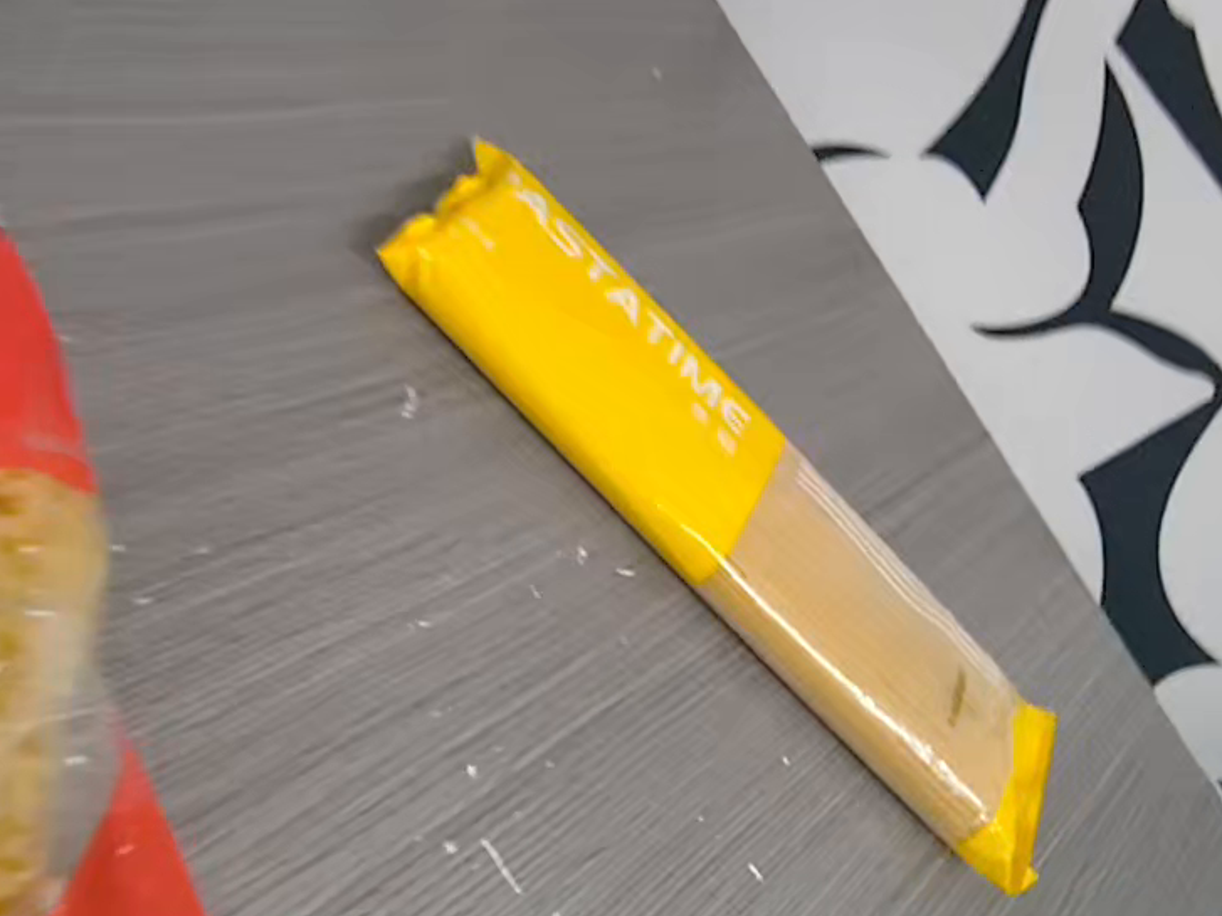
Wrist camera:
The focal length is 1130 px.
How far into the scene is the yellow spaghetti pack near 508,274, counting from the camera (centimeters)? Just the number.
37.0
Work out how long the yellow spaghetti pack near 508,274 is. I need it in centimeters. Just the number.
30.1
